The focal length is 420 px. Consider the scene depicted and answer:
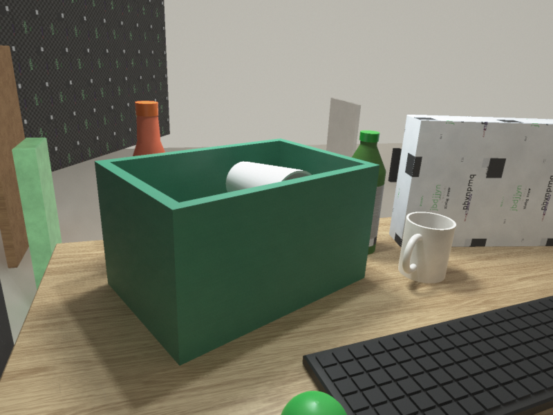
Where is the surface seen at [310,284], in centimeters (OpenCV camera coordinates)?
(4.3, 9.8, 53.0)

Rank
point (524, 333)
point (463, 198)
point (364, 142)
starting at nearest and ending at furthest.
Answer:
point (524, 333), point (364, 142), point (463, 198)

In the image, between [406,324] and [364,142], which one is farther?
[364,142]

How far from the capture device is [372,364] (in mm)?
415

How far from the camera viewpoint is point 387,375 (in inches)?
15.79

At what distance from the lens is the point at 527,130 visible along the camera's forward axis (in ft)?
2.180

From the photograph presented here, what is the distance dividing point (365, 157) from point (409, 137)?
0.100 meters

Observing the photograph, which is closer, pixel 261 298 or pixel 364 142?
pixel 261 298

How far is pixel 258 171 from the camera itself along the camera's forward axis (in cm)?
53.8

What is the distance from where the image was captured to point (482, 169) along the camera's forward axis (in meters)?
0.680

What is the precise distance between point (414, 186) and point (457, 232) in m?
0.123

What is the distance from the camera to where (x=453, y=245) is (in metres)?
0.725

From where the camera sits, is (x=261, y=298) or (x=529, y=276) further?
(x=529, y=276)

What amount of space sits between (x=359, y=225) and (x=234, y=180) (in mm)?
179

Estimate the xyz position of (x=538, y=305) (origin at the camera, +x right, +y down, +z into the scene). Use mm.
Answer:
(334, 124, 531)

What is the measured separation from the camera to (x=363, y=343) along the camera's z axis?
45.0 cm

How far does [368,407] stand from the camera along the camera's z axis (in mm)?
367

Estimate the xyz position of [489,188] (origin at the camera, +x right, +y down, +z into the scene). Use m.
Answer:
(0.353, -0.032, 0.693)

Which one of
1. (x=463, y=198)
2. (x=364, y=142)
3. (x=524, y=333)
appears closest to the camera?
(x=524, y=333)

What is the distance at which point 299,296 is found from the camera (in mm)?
522

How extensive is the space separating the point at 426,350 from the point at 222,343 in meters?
0.217

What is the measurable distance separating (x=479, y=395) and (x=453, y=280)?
25.3 centimetres

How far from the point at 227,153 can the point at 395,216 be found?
322mm
